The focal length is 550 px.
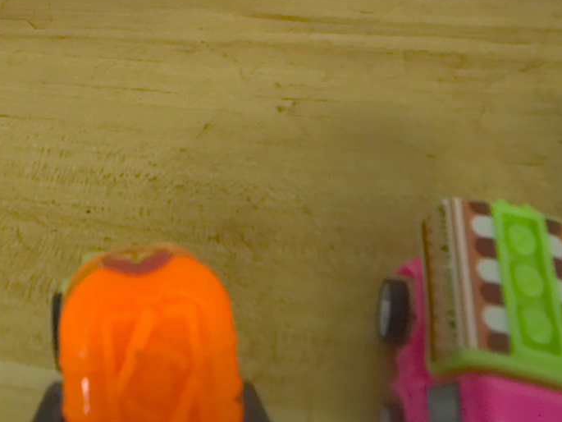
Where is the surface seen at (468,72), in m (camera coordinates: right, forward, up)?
(0.053, 0.176, 0.039)

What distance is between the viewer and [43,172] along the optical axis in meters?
0.151

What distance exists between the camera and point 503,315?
0.112 meters

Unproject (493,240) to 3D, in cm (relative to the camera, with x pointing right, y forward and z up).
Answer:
(3.7, 11.8, -0.4)

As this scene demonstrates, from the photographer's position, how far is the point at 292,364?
138 mm

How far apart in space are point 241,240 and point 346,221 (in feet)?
0.090

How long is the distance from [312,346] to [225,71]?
78mm

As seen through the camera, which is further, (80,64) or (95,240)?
(80,64)

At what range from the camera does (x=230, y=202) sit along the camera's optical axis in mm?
153

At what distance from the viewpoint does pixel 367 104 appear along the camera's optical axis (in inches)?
6.67

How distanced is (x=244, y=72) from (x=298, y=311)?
0.226 feet

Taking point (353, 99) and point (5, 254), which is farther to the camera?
point (353, 99)

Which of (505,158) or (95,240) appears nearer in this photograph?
(95,240)

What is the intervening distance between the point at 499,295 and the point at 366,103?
0.235 ft

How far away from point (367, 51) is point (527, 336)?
9.4 cm

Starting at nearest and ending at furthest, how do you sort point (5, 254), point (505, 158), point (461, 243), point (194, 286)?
1. point (194, 286)
2. point (461, 243)
3. point (5, 254)
4. point (505, 158)

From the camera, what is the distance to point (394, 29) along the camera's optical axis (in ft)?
0.596

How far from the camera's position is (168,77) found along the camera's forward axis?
0.168 m

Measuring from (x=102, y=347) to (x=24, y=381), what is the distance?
2.53 inches

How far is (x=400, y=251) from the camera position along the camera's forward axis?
0.152m

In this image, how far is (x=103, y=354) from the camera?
0.079m

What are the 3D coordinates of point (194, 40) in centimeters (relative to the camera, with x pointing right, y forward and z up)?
(-2.9, 17.5, 5.2)

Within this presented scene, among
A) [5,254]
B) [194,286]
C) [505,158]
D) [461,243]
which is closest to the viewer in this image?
[194,286]
